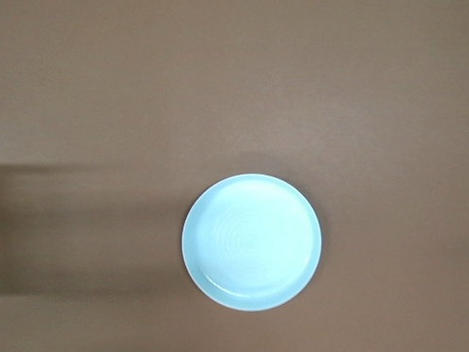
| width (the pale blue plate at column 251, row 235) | 18.5 cm |
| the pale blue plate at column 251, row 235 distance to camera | 50.8 cm |
